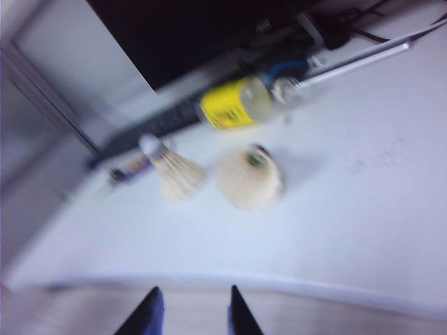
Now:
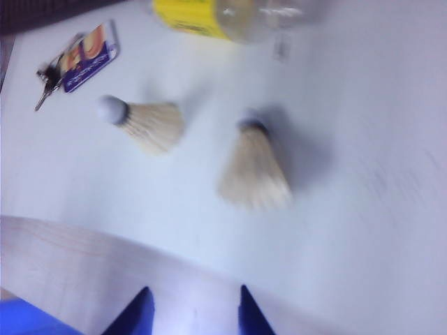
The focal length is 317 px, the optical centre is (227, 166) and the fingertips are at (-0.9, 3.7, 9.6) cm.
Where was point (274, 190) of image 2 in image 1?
[270, 188]
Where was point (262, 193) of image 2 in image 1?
[261, 193]
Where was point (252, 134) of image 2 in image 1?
[255, 152]
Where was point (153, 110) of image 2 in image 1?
[183, 159]
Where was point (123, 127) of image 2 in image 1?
[159, 162]
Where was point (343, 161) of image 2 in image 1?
[329, 161]
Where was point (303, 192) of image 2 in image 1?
[296, 188]
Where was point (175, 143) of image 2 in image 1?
[196, 188]
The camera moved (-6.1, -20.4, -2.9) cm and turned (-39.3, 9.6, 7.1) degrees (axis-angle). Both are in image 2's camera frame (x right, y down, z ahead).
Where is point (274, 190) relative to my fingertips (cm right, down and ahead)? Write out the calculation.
Match in image 1: (270, 188)
Lens distortion: small
With the camera's turn undone = (270, 188) rotated by (39.3, -9.6, -7.1) degrees = (205, -61)
Shift in y = -61 − 190 = -251 px
Pixels from centre = -61 − 166 = -227 px
Depth = (focal length × move down − pixels from centre × move ahead) / shift = (317 × (-20.4) − (-227) × (-2.9)) / (-251) = (-6466.8 − 658.3) / (-251) = -7125.1 / (-251) = 28.4 cm
Right of the camera = (x − centre x) × depth / focal length = (274 − 227) × 28.4 / 317 = 4.2 cm
Down from the camera = (y − centre y) × depth / focal length = (190 − 166) × 28.4 / 317 = 2.2 cm
Offset = (right, down, depth) − fingertips = (4.2, 2.2, 28.4) − (-0.9, 3.7, 9.6) = (5.1, -1.5, 18.8) cm
Would closing now pinch that exact spot? no
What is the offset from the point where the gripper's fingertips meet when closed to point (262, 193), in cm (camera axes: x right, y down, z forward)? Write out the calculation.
Match in image 1: (261, 193)
Lens distortion: small
With the camera's turn undone = (261, 193) rotated by (39.3, -9.6, -7.1) degrees = (195, -53)
Shift in y = -53 − 193 = -246 px
Pixels from centre = -53 − 166 = -219 px
Depth = (focal length × move down − pixels from centre × move ahead) / shift = (317 × (-20.4) − (-219) × (-2.9)) / (-246) = (-6466.8 − 635.1) / (-246) = -7101.9 / (-246) = 28.9 cm
Right of the camera = (x − centre x) × depth / focal length = (262 − 227) × 28.9 / 317 = 3.2 cm
Down from the camera = (y − centre y) × depth / focal length = (193 − 166) × 28.9 / 317 = 2.5 cm
Offset = (right, down, depth) − fingertips = (3.2, 2.5, 28.9) − (-0.9, 3.7, 9.6) = (4.1, -1.2, 19.3) cm
Would closing now pinch that exact spot? no
